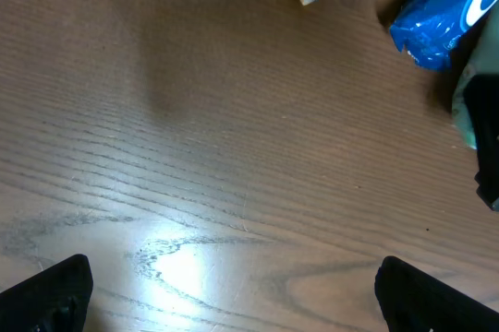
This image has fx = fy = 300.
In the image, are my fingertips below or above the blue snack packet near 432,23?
below

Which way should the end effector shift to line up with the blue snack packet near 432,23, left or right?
right

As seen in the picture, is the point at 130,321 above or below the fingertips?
below

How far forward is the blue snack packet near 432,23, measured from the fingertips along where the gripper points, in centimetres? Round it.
13

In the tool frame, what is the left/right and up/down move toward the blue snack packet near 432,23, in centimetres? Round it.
right: 12 / up: 7

